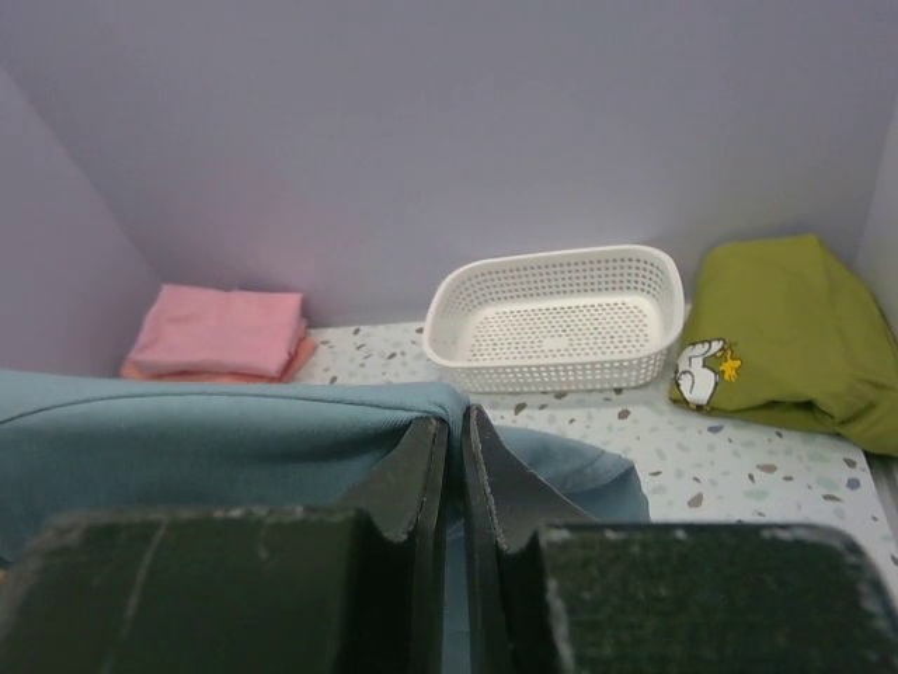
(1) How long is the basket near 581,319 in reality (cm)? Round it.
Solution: 35 cm
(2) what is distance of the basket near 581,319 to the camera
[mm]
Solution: 858 mm
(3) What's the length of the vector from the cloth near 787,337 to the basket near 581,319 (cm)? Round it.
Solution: 30 cm
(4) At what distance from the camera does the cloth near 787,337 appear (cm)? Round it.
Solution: 63 cm
